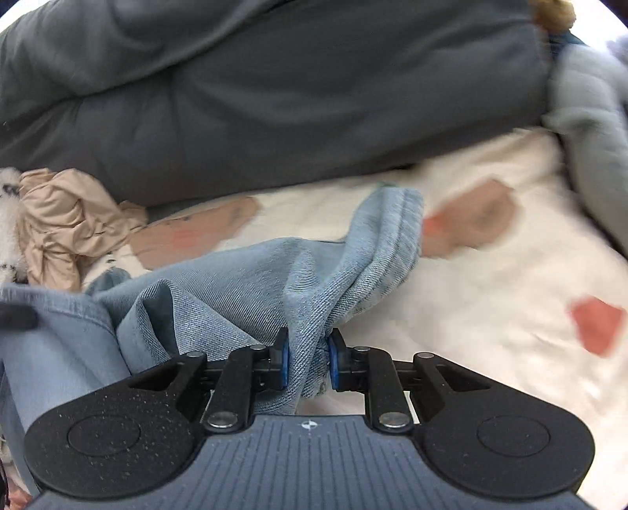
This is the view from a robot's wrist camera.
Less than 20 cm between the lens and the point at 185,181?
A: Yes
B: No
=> B
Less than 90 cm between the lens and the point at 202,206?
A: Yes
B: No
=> A
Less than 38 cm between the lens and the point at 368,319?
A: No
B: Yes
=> B
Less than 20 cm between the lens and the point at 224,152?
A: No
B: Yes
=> A
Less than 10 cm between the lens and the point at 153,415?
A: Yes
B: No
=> A
